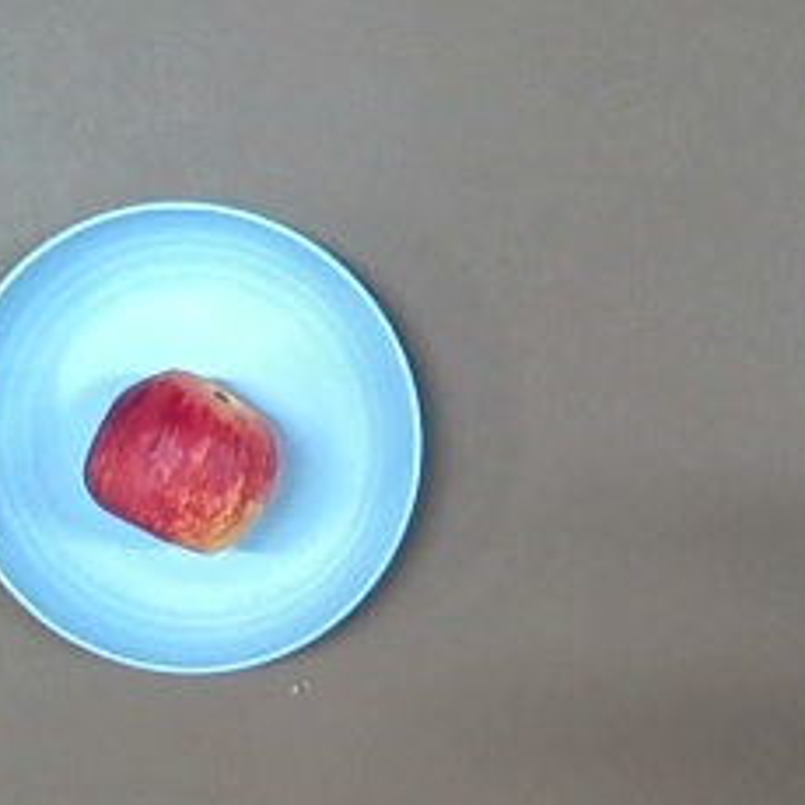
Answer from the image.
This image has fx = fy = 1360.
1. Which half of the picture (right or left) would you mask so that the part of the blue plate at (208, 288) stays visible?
right
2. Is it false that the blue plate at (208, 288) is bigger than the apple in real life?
no
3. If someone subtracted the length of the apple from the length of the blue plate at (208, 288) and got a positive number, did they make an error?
no
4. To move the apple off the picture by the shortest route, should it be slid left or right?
left
